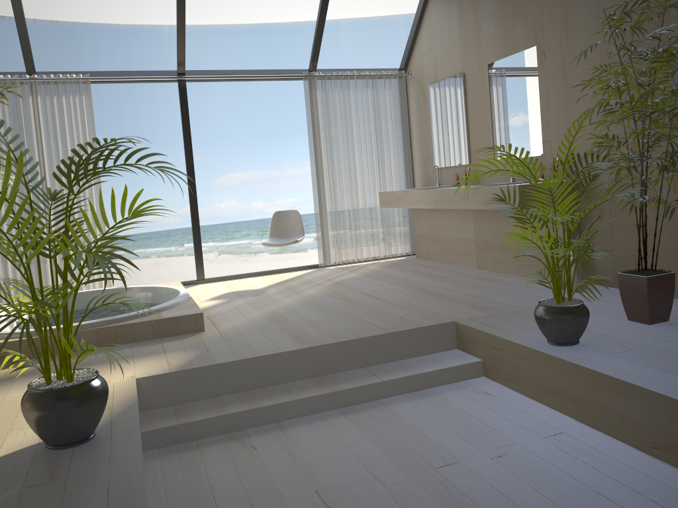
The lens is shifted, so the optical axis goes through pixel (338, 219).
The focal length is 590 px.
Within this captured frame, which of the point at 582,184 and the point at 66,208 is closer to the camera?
the point at 66,208

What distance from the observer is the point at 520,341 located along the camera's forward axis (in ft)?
9.86

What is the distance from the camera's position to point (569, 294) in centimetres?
290

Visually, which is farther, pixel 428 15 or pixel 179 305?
pixel 428 15

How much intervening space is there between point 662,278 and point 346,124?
3.85m

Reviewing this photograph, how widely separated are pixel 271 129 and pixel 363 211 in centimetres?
1039

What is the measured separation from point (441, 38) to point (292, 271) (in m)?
2.86

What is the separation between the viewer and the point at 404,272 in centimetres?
561

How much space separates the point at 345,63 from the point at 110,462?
15.4 m

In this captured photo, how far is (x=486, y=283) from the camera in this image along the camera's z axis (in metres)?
4.69

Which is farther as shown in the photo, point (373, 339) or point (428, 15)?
point (428, 15)

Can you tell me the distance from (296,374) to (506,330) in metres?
1.18

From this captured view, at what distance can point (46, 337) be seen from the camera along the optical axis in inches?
84.7

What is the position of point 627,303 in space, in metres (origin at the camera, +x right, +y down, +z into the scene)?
(1.58, 0.47, 3.21)

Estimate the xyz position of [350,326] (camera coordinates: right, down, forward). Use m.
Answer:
(0.07, 0.67, 3.63)

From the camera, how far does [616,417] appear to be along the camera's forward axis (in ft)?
7.90

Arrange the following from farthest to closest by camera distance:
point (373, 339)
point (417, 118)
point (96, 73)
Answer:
point (417, 118) → point (96, 73) → point (373, 339)

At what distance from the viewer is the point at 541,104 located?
4.63 metres

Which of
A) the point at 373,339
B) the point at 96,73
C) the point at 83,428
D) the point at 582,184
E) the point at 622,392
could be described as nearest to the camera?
the point at 83,428

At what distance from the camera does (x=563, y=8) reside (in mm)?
4307

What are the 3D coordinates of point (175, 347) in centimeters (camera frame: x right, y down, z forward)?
(-97, 76, 347)

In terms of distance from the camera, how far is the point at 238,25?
52.7ft

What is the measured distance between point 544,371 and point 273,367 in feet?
4.54
